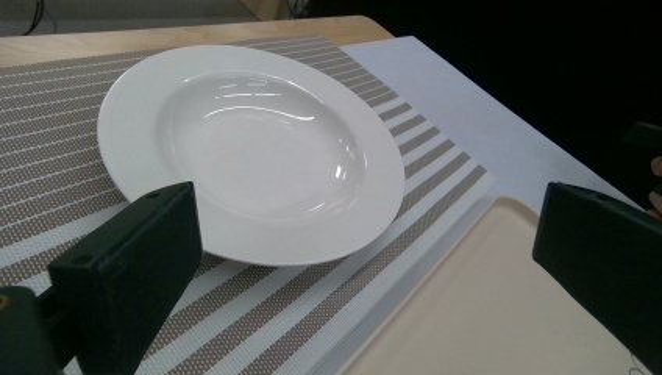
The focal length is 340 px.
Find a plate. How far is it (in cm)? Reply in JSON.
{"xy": [224, 117], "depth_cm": 27.6}
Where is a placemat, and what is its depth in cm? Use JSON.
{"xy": [261, 319], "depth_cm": 19.4}
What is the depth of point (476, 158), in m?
0.395
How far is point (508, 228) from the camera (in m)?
0.322
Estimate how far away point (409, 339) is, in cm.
21.4
